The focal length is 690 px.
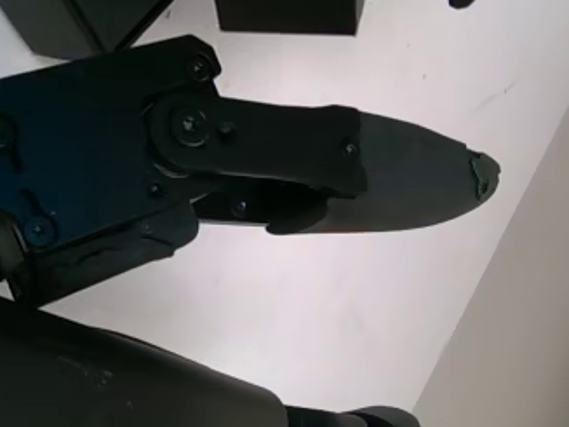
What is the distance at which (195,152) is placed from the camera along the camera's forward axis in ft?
0.282

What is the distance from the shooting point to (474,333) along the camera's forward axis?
84.0 cm

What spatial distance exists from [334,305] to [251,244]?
11.8 centimetres

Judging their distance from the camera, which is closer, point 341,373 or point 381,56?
point 381,56

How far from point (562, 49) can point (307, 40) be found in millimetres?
420

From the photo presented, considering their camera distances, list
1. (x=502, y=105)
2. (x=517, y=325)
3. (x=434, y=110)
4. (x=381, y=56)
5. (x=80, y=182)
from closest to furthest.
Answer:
(x=80, y=182) → (x=381, y=56) → (x=434, y=110) → (x=502, y=105) → (x=517, y=325)

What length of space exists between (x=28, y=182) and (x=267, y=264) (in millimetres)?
301

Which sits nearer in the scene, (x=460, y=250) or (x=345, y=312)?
(x=345, y=312)

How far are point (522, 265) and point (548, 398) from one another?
161 mm

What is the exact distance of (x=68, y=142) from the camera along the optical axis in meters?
0.078

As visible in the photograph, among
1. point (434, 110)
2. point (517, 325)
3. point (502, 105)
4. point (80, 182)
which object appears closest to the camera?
point (80, 182)

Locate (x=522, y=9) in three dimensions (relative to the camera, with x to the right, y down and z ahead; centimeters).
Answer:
(18.7, -16.1, 55.3)

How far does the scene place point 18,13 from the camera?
204 millimetres

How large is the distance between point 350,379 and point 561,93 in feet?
1.256

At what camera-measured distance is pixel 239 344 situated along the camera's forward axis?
377mm

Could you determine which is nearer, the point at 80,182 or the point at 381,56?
the point at 80,182

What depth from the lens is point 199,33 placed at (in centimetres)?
27.8

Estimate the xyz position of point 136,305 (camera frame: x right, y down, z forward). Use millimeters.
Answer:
(-65, 41, 298)

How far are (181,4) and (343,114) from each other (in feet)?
0.601

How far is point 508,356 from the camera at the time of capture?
2.703 feet

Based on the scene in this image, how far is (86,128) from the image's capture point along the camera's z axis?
0.080 meters

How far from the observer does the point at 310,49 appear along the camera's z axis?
343mm

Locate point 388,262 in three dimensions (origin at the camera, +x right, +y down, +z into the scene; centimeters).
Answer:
(7.4, 3.5, 49.7)
